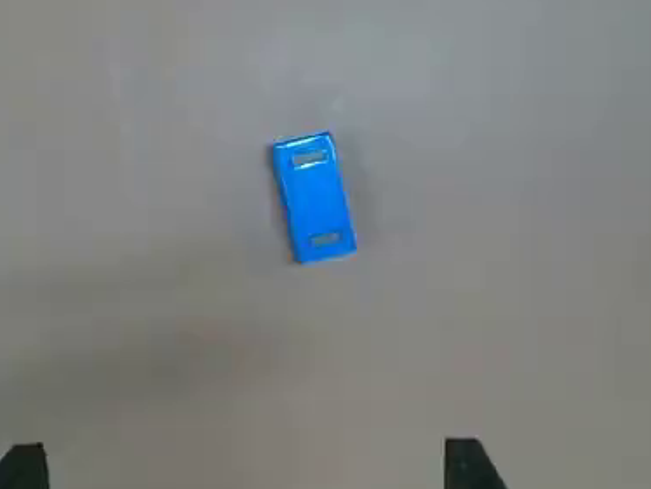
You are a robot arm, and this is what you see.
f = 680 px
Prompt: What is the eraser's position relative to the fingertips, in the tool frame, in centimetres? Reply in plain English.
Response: Should be 3.0cm to the right, 1.4cm up and 43.6cm forward.

